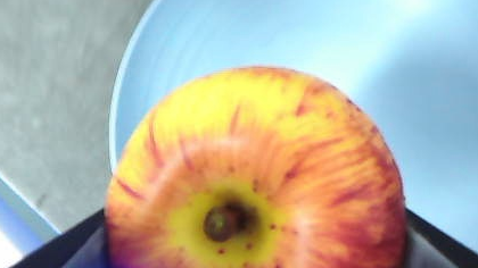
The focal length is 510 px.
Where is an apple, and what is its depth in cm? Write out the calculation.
Pixel: (255, 214)
Endpoints: (107, 232), (403, 206)
Apparent span = √((403 - 107)² + (232 - 206)²) = 297 px
True span ≈ 6.8 cm
Depth = focal length · true span / apparent span = 510 · 6.8 / 297 = 11.7 cm
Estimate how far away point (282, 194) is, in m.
0.11
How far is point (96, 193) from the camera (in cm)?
28.2
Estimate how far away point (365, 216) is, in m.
0.11
